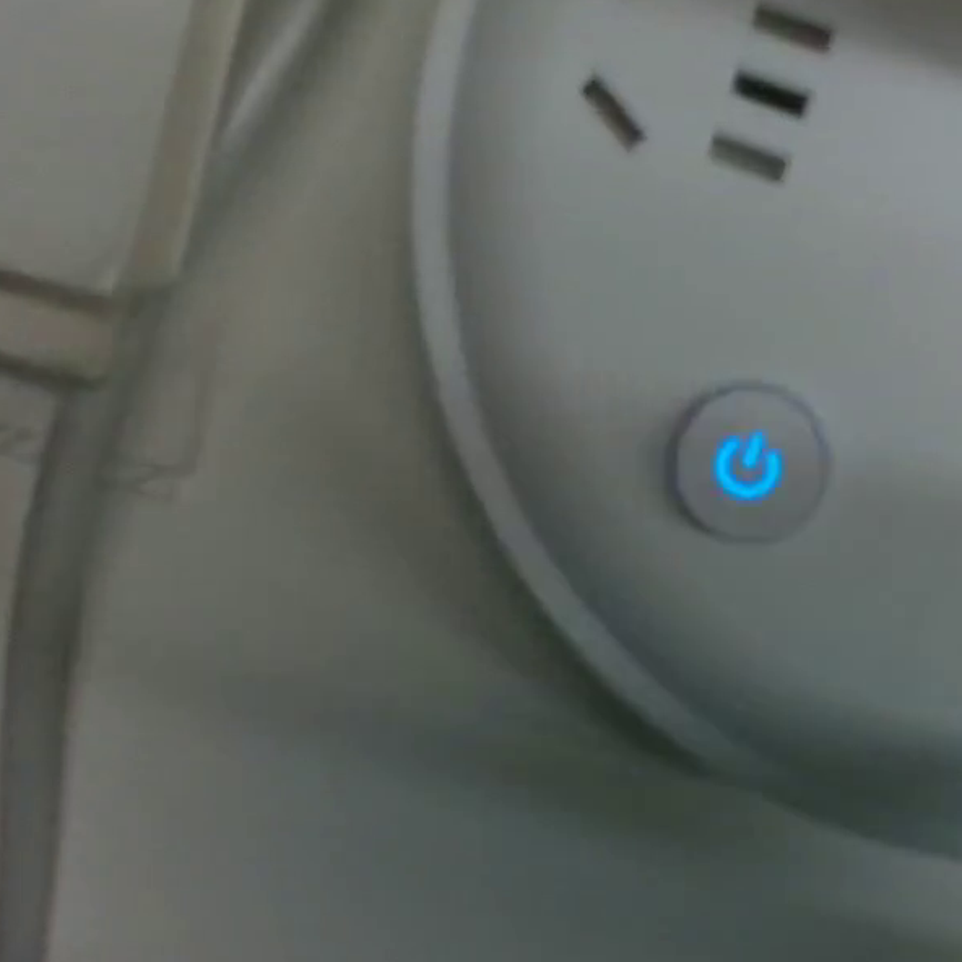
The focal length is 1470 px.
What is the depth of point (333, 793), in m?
0.181
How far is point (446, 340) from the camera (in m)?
0.151
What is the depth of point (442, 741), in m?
0.179
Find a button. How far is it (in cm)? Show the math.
Location: (748, 450)
Opposite edges: (671, 463), (827, 463)
Size in pixels = 827 - 671 = 156 px
Physical size ≈ 1.5 cm
Depth = focal length * physical size / size in pixels = 1470 * 1.5 / 156 = 14.1 cm
